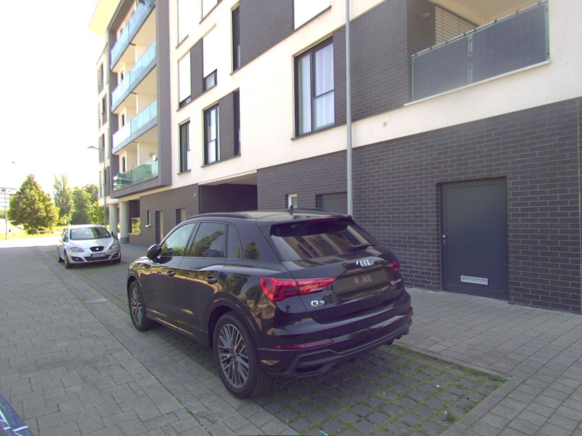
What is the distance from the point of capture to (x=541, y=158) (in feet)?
18.2

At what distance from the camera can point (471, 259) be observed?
6.52 metres

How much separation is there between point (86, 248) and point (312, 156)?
8.34 meters

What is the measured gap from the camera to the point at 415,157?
7.14m

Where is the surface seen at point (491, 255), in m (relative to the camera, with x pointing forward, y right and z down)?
(6.27, 3.39, 0.61)

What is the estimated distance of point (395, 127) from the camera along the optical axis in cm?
752

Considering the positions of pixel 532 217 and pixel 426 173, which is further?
pixel 426 173

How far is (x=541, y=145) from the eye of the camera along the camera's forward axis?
5.57m

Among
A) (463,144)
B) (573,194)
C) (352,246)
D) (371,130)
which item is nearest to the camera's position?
(352,246)

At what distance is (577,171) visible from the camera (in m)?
5.23

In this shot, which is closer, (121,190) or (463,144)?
(463,144)

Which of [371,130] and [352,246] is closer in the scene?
[352,246]

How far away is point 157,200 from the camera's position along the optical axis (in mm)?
19080

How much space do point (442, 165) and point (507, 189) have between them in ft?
3.76

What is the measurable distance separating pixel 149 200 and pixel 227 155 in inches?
361

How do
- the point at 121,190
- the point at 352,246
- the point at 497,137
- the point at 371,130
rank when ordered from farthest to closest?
the point at 121,190 → the point at 371,130 → the point at 497,137 → the point at 352,246

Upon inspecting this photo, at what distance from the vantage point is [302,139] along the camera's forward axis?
31.9 ft

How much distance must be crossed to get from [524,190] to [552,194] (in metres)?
0.35

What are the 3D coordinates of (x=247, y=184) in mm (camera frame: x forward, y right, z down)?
(16162, -1960, -1485)

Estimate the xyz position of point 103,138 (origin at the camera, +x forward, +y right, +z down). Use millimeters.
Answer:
(29649, -15669, -6400)

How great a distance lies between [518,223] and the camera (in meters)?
5.80

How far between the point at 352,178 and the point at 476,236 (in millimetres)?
2766

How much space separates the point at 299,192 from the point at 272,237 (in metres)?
6.88
